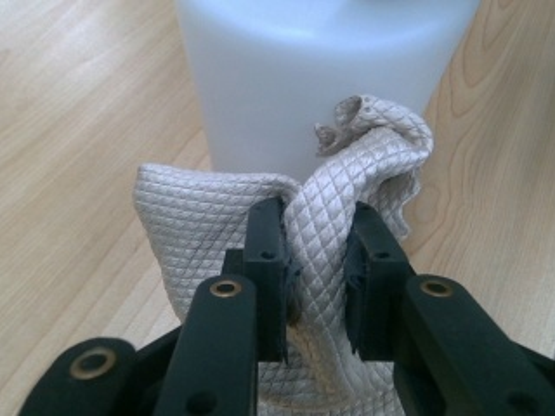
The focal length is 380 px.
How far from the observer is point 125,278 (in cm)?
17.7

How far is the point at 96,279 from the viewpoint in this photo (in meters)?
0.18

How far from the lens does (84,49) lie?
24.6cm

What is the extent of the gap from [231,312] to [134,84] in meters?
0.21

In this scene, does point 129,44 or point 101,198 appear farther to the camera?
point 129,44

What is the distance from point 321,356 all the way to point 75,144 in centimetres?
19.0

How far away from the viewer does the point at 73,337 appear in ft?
0.54

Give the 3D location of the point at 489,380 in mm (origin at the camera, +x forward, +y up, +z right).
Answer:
(49, -22, 28)

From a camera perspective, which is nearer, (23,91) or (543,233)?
(543,233)

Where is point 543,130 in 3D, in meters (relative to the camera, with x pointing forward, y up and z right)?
(0.224, 0.046, 0.158)

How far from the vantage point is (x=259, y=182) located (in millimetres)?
95

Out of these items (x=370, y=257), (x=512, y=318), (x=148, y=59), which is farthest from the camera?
(x=148, y=59)

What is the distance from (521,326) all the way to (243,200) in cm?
15.2

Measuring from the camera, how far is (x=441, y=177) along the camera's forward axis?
208 millimetres

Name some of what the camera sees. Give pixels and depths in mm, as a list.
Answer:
- cloth (207, 226): 100 mm

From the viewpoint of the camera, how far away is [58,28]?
25.4cm

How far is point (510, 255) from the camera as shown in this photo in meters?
0.19

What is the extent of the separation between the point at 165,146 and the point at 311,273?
0.507ft
